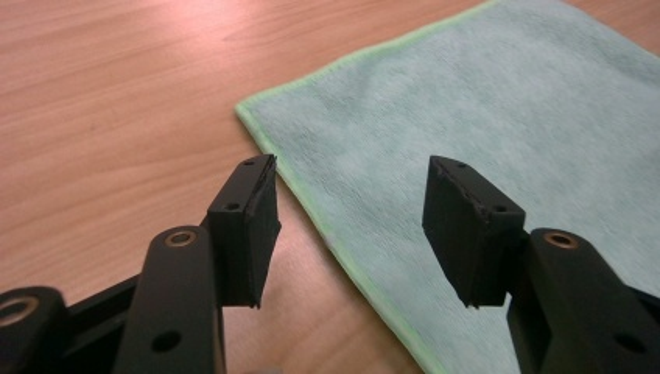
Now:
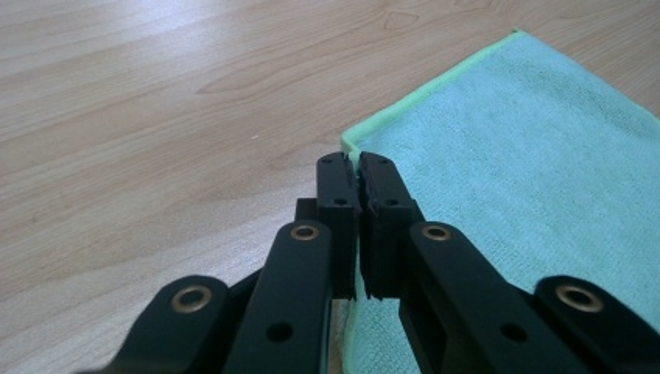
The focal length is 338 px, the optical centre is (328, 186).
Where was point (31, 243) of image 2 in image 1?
[90, 145]
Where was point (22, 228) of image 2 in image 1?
[83, 133]
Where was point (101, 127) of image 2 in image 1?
[145, 64]
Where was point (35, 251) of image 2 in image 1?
[92, 150]
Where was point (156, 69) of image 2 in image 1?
[190, 21]
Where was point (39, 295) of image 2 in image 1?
[95, 180]
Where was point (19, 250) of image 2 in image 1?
[81, 148]
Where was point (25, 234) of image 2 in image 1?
[85, 138]
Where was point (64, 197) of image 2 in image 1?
[115, 113]
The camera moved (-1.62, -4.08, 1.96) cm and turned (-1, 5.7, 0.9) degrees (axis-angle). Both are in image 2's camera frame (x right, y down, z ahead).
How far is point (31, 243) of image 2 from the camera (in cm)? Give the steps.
Match in image 1: (90, 145)
Lens distortion: small
With the camera's turn undone = (90, 145) rotated by (1, -5.7, -0.9) degrees = (34, 140)
Shift in y = 140 - 243 = -103 px
Pixels from centre = 140 - 186 = -46 px
Depth = (focal length * move down - pixels from centre * move ahead) / shift = (338 * (-4.08) - (-46) * 1.96) / (-103) = (-1379.04 - (-90.16)) / (-103) = -1288.88 / (-103) = 12.5 cm
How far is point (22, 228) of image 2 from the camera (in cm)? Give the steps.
Match in image 1: (83, 133)
Lens distortion: small
With the camera's turn undone = (83, 133) rotated by (1, -5.7, -0.9) degrees = (26, 127)
Shift in y = 127 - 228 = -101 px
Pixels from centre = 127 - 186 = -59 px
Depth = (focal length * move down - pixels from centre * move ahead) / shift = (338 * (-4.08) - (-59) * 1.96) / (-101) = (-1379.04 - (-115.64)) / (-101) = -1263.4 / (-101) = 12.5 cm
